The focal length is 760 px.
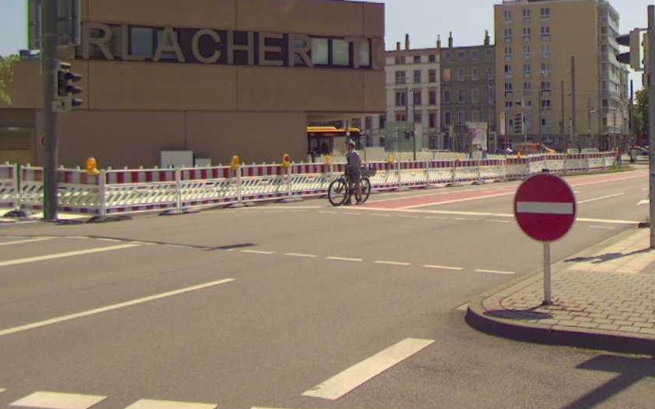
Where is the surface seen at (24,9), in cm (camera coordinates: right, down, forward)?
(-687, -436, 1879)

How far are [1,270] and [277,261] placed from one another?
2.95 m

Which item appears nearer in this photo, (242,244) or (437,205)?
(242,244)

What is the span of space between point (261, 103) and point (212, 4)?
4276mm

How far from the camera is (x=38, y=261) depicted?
9.97m

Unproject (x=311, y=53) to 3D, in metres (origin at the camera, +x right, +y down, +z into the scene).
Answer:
(-0.62, -6.22, 32.97)

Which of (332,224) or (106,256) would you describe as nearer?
(106,256)

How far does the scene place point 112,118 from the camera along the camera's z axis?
100ft

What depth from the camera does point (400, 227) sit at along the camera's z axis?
12.9m

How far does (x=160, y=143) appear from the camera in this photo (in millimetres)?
30670

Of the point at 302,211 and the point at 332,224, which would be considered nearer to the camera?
the point at 332,224

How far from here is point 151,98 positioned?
3094cm

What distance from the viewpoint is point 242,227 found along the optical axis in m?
13.4

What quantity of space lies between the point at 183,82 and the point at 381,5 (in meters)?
8.98

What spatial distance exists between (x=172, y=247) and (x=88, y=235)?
198 cm

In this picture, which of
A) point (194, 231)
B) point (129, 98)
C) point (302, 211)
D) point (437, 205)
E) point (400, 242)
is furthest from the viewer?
point (129, 98)

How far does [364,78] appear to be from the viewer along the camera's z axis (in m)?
33.4

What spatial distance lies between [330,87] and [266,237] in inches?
859

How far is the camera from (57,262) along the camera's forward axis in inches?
387

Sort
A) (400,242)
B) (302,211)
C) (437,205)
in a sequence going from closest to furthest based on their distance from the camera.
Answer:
(400,242) → (302,211) → (437,205)

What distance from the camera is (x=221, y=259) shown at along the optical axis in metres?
9.77

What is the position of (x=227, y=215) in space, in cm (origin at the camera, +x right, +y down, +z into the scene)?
(-184, 17, 1519)

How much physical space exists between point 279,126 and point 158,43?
18.4ft
